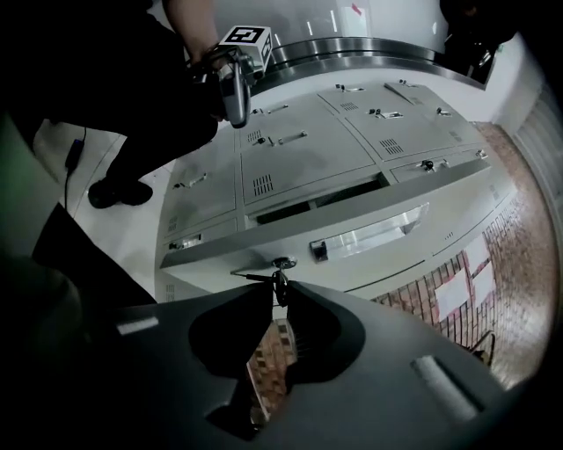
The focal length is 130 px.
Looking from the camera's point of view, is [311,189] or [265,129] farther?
[265,129]

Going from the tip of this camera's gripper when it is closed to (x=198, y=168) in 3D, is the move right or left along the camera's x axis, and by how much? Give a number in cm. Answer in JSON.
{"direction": "left", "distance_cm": 38.6}

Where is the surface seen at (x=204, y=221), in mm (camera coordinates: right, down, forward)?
(-269, -5, 424)

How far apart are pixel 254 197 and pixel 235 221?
0.093 meters

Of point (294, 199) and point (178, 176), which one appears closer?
point (294, 199)

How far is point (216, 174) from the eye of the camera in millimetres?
481

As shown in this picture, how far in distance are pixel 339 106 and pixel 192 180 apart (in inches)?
29.06

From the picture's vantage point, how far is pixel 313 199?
0.377 m

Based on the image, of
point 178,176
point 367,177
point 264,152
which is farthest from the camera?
point 178,176

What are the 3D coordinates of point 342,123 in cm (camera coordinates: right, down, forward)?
(23.1, -38.1, 40.9)

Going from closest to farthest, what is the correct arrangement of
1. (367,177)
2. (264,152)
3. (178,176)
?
(367,177) → (264,152) → (178,176)

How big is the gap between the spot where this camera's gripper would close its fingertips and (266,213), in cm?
30.2

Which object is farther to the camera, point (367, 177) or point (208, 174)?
point (208, 174)

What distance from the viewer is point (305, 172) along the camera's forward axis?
0.380 metres

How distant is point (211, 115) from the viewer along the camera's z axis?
0.184 m

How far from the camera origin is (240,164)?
46.0 centimetres

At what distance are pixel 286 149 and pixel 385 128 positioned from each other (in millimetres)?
396

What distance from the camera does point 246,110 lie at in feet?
0.558

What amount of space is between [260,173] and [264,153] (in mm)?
94

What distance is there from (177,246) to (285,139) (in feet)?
1.903

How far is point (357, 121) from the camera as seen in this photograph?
1.304 ft

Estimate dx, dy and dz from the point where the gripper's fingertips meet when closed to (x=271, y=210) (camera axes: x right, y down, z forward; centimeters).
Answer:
(-2.4, -9.1, 28.3)

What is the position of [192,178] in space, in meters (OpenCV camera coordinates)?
(-0.412, -0.205, 0.527)

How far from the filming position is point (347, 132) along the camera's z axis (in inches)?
15.41

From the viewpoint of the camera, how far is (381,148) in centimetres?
34.1

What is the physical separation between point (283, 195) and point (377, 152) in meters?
0.337
